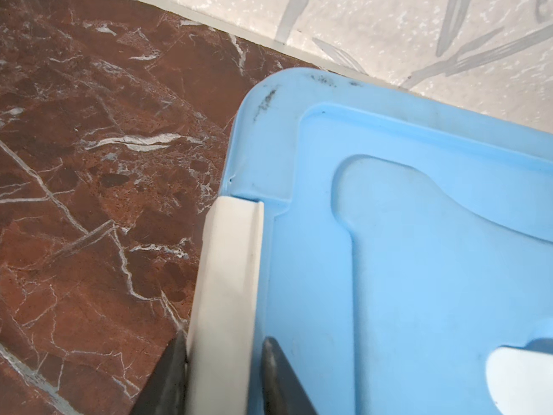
How much depth separates the spot at [257, 365] from the spot at [22, 38]?
1. 17 cm
2. 4 cm
3. 2 cm
4. 8 cm
1

How far is the spot at [22, 38] to the spot at [257, 365]?
1. 151 cm
2. 78 cm
3. 40 cm
4. 21 cm
3

How far into the scene is the spot at [376, 276], counting from the camera?
1. 5 cm
2. 3 cm
3. 12 cm
4. 8 cm
3

Is the white side clip at [227, 269] nearer the camera than the spot at [81, 361] is?
1. Yes
2. No
1

How far back from the lens is the spot at [291, 174]?
1. 24 cm
2. 6 cm
3. 3 cm
4. 12 cm
4

